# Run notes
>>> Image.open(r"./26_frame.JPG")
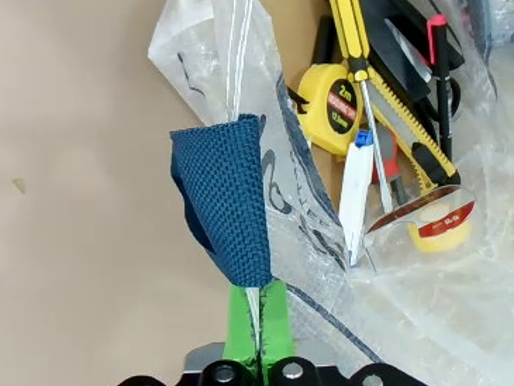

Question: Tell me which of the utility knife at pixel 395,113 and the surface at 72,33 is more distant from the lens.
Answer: surface at 72,33

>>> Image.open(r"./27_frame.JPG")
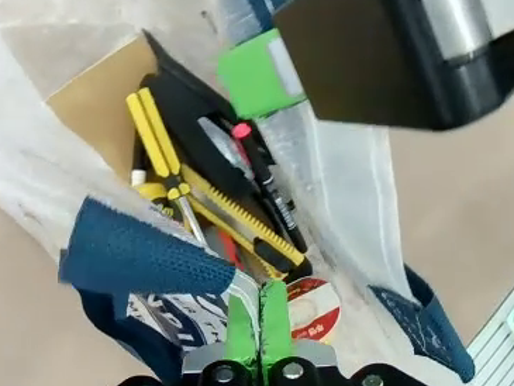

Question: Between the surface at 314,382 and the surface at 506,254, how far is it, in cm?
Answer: 49.4

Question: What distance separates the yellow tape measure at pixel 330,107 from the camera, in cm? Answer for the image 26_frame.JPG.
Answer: 26.2

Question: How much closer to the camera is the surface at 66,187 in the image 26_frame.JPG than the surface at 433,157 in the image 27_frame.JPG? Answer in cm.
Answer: 11.1

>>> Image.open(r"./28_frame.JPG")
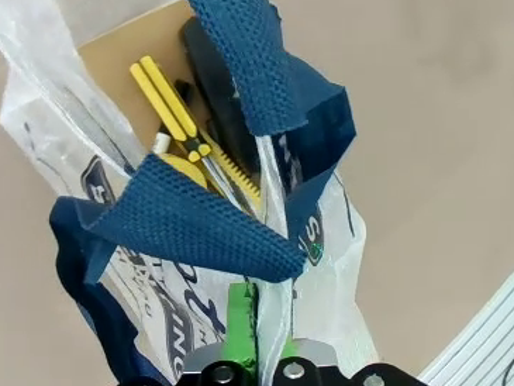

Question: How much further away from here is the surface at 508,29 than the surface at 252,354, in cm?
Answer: 32.1

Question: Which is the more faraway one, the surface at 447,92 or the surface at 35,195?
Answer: surface at 447,92

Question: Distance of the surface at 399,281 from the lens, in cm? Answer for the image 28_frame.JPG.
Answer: 45.0

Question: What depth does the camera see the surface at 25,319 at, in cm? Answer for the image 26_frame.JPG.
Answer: 37.6

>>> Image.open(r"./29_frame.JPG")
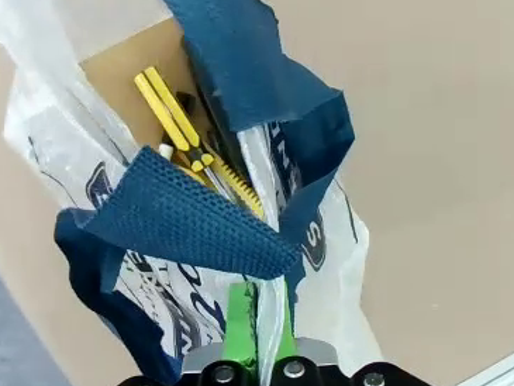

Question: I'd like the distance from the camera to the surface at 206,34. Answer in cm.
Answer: 11.5

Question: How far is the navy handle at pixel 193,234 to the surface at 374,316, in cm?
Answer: 44.4

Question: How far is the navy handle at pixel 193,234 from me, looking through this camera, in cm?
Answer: 11.7

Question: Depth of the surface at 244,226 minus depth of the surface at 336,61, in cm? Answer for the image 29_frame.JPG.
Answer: -35.6

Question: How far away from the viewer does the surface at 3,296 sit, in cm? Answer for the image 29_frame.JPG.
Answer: 142.7

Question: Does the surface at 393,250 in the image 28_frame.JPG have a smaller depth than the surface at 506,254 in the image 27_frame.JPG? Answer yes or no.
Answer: yes

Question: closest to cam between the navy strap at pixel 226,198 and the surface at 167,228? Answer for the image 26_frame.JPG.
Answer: navy strap at pixel 226,198

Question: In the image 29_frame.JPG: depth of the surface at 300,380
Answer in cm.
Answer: 10.5

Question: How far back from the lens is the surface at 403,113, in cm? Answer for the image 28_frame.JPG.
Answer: 42.4

